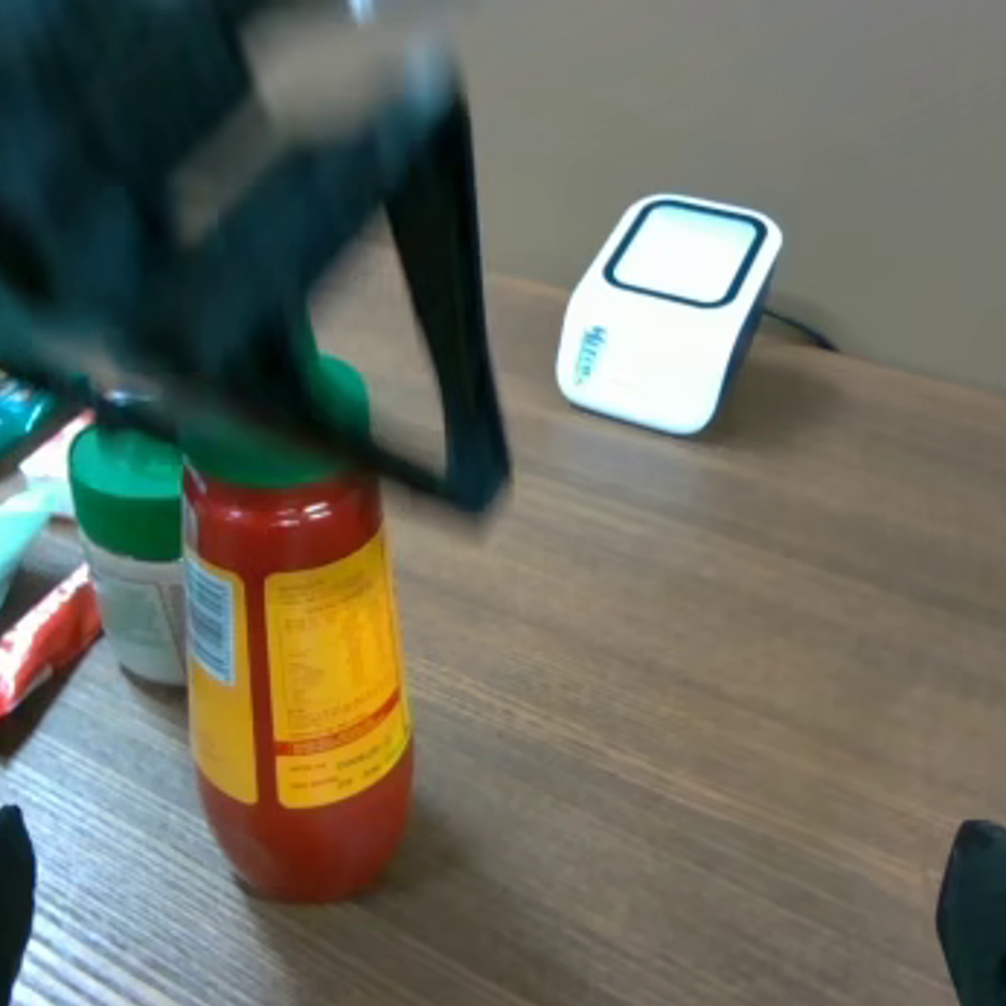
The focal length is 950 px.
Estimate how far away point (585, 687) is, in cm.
34.6
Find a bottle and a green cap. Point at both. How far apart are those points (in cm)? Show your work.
Bottle: at (300, 716), depth ≈ 22.4 cm
Green cap: at (126, 466), depth ≈ 28.6 cm
Difference across the image ≈ 9.1 cm
Depth difference = 28.6 - 22.4 = 6.2 cm
Total distance = √(difference across the image² + depth difference²) = √(9.1² + 6.2²) = 11.0 cm
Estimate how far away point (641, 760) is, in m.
0.319
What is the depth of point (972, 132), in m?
0.509
